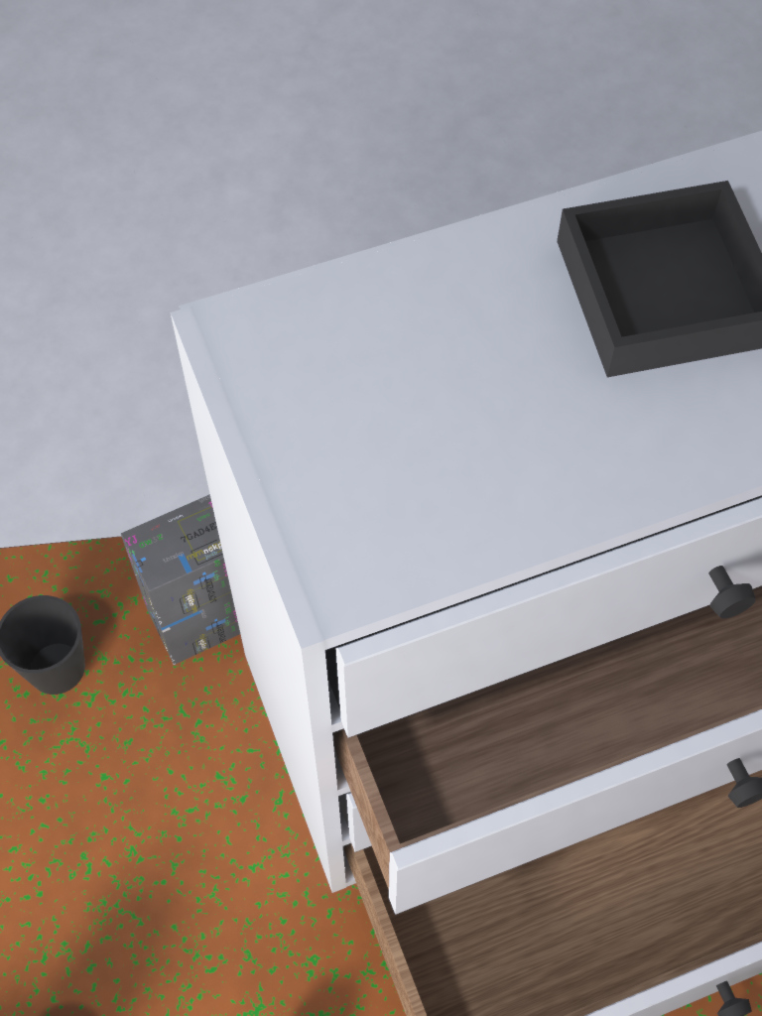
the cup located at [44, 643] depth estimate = 131 cm
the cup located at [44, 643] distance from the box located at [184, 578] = 21 cm
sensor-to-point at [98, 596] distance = 135 cm
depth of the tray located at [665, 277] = 86 cm
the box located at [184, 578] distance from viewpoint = 118 cm
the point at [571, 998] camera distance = 114 cm
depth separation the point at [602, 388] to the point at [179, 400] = 163 cm
